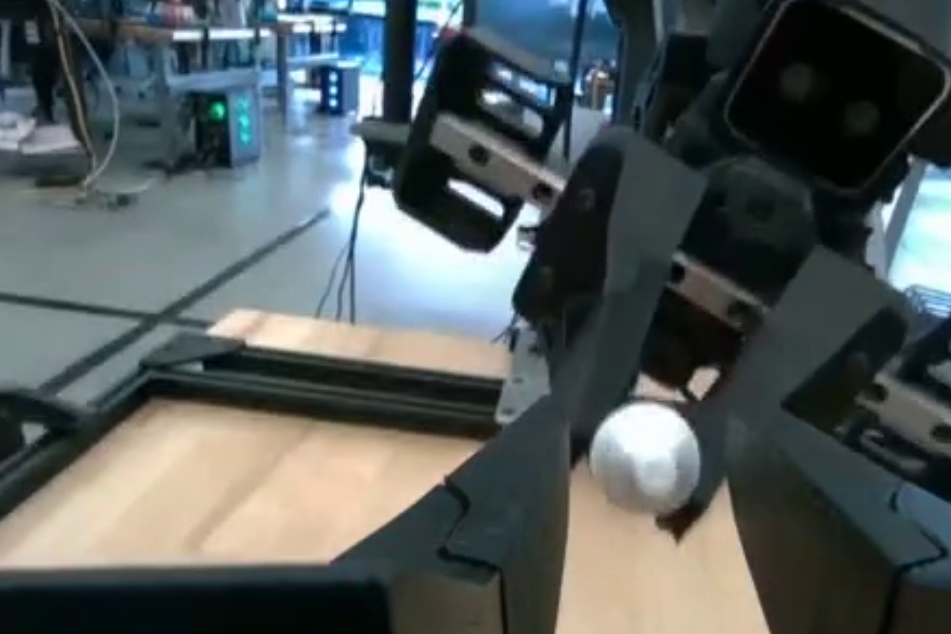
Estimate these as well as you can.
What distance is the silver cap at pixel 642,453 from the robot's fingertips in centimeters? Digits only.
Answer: 0.6
